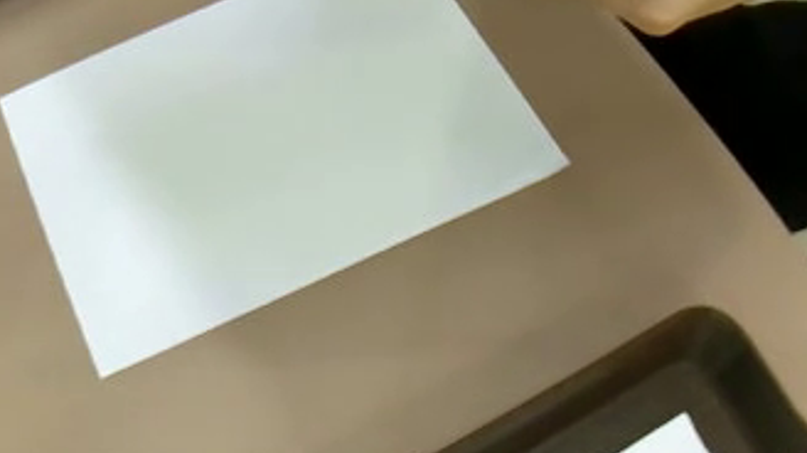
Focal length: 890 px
1. From which side should air be blown at the paper @ (222,161) to move it toward the photo's middle, right or left?
left
2. Would the right arm have the shorter reach to the paper @ (222,161), if arms stood at the photo's left and right edges?
no
